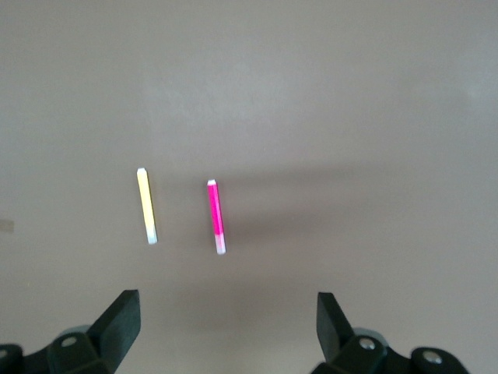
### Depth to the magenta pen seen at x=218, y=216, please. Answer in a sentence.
The magenta pen seen at x=218, y=216 appears at a camera distance of 528 millimeters.

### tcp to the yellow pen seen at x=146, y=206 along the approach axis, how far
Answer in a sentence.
Along where the gripper points, the separation between its tips and the yellow pen seen at x=146, y=206 is 363 millimeters.

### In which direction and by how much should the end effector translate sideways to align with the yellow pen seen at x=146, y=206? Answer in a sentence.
For the fingers to line up with the yellow pen seen at x=146, y=206, the hand should shift 168 millimeters to the left.

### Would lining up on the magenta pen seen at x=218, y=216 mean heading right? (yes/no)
No.

